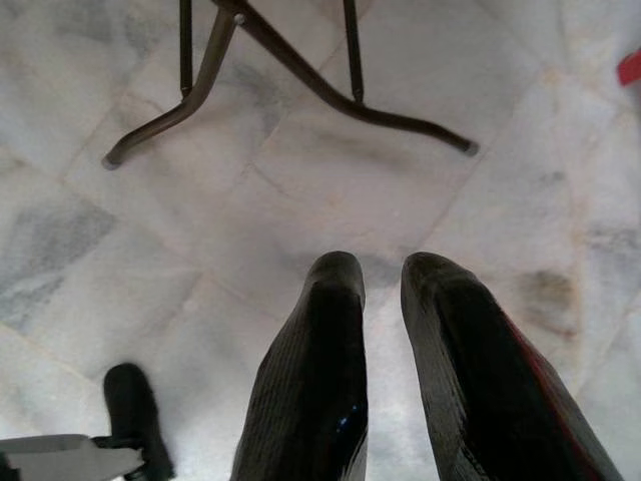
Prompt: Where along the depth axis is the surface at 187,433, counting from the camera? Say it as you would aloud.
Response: six hundred forty-four millimetres

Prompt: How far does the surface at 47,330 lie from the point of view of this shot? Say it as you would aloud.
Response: six hundred eighty-one millimetres

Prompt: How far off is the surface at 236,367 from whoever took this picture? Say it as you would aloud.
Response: six hundred sixty millimetres

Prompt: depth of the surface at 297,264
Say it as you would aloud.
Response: six hundred eighty-nine millimetres

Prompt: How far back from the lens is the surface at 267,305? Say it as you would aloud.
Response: six hundred seventy-seven millimetres

